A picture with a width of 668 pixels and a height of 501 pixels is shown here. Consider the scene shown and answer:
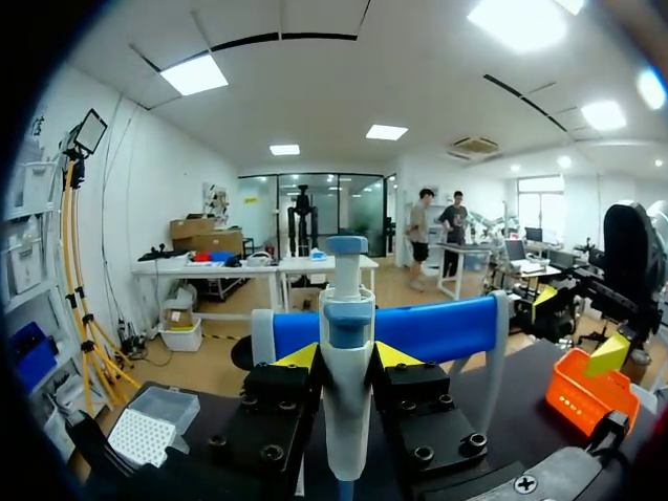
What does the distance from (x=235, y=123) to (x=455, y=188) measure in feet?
15.397

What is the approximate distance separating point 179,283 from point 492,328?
10.607ft

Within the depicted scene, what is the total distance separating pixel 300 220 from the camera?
3.055m

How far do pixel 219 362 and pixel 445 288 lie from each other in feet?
10.230

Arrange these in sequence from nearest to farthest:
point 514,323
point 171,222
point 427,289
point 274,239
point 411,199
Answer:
1. point 514,323
2. point 171,222
3. point 427,289
4. point 411,199
5. point 274,239

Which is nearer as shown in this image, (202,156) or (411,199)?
(202,156)

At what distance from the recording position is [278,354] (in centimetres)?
18.7

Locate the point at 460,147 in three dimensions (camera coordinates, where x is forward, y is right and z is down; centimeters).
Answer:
(341.0, 237.5, -200.9)

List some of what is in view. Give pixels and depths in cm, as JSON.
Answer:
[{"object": "pipette", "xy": [346, 409], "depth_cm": 10.0}]

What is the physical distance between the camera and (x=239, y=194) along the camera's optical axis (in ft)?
18.168

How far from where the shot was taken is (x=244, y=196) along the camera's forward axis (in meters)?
5.565

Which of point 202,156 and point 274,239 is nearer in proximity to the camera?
point 202,156

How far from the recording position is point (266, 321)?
0.616 feet

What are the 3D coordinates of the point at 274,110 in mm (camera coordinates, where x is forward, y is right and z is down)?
(2544, -838, -1927)

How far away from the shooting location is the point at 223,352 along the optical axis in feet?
5.441

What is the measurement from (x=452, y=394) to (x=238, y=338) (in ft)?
6.748

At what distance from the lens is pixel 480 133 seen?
265.5 centimetres

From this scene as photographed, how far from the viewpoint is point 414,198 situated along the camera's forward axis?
14.772ft
